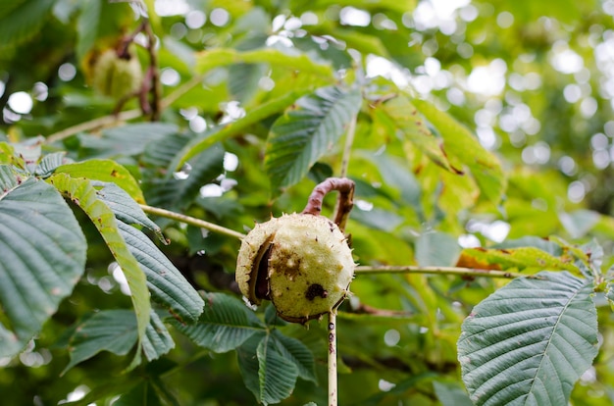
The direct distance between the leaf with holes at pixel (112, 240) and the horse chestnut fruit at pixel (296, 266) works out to 85 millimetres.
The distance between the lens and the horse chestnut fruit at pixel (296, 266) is 391 millimetres.
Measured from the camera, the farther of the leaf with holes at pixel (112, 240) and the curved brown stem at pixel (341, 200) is the curved brown stem.
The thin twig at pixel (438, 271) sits 454 millimetres from the camera.
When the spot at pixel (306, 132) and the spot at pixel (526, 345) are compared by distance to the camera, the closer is the spot at pixel (526, 345).
